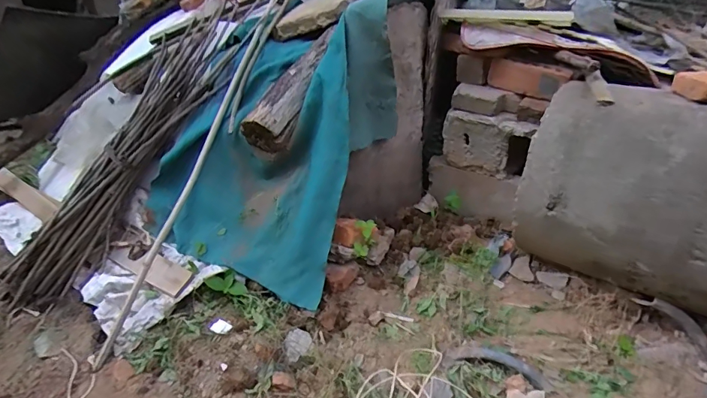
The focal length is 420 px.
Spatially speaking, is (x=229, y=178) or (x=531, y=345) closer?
(x=531, y=345)

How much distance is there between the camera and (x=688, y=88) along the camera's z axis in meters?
0.95

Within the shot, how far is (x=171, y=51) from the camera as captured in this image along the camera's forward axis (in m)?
1.49

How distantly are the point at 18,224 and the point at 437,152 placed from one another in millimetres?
1610

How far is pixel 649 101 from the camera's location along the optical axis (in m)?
0.95

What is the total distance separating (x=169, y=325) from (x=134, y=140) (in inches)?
23.33

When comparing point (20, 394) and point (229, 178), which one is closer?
point (20, 394)

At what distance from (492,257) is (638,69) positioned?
0.65 m

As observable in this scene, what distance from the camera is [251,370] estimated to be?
1.00m

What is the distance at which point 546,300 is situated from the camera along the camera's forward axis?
45.94 inches

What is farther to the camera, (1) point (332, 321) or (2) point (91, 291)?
(2) point (91, 291)

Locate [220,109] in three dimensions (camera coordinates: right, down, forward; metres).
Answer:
(-0.424, -0.286, 1.340)

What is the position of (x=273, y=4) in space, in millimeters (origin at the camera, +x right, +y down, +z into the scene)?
(-288, -701, 1515)

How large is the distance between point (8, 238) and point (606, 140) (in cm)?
194.0

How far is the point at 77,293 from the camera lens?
129.0 centimetres

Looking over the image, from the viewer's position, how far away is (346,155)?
1.20 meters

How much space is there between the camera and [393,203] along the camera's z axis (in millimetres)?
1481

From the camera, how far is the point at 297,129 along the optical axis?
1237mm

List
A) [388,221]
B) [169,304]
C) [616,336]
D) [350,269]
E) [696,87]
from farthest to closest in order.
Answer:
[388,221] > [350,269] > [169,304] > [616,336] > [696,87]

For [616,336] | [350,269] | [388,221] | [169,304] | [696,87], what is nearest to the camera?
[696,87]

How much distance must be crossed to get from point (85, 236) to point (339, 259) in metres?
0.78

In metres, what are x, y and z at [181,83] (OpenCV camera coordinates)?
(-0.581, -0.388, 1.418)

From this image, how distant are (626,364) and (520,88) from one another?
0.79 meters
